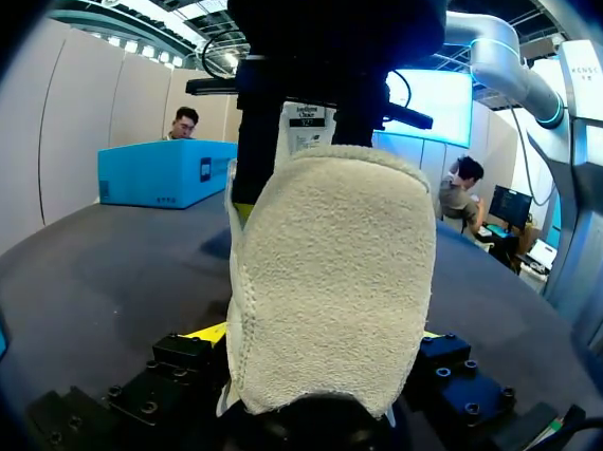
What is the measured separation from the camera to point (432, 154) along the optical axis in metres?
1.820

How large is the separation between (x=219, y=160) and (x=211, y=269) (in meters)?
0.427

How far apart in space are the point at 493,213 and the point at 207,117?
3.535 metres

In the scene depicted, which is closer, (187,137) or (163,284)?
(163,284)

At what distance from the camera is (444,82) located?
1.255 meters

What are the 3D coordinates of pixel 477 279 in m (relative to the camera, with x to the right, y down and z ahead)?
(0.252, 0.074, 0.241)

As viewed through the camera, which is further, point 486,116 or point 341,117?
point 486,116

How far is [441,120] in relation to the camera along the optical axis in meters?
1.370

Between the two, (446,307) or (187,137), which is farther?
(187,137)

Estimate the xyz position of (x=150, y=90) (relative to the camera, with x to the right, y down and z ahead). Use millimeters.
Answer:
(-1623, -1468, 1654)

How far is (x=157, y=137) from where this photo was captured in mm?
1942

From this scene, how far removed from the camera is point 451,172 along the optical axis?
5.269ft

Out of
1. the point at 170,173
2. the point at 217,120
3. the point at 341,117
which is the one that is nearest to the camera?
the point at 341,117

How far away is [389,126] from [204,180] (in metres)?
1.716

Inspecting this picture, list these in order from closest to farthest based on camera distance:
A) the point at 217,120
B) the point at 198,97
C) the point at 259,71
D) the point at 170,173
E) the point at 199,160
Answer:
the point at 259,71 → the point at 170,173 → the point at 199,160 → the point at 198,97 → the point at 217,120

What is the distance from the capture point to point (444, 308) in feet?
0.597

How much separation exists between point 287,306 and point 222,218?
1.157 feet

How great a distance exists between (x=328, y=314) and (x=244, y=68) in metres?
0.107

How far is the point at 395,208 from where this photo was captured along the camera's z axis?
5.5 cm

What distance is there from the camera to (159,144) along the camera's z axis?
0.362 m

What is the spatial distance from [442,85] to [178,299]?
6.749 ft

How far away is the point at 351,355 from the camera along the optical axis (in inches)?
2.06

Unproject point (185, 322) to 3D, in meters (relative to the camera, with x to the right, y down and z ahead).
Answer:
(-0.089, 0.072, 0.142)
